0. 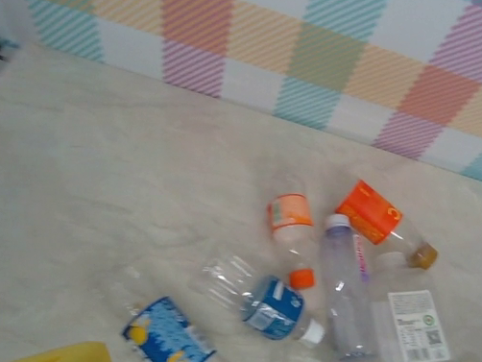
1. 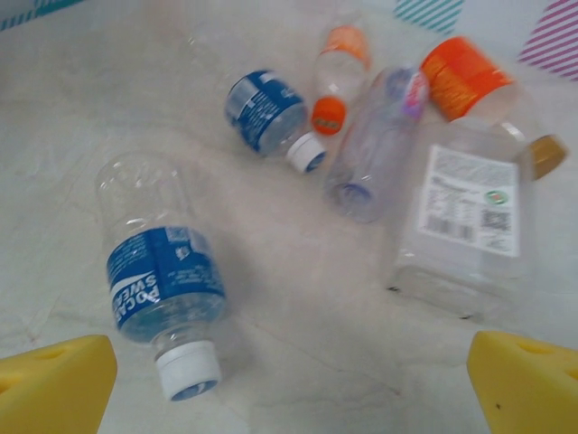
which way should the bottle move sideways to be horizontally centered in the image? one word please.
right
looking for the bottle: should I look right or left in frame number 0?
right
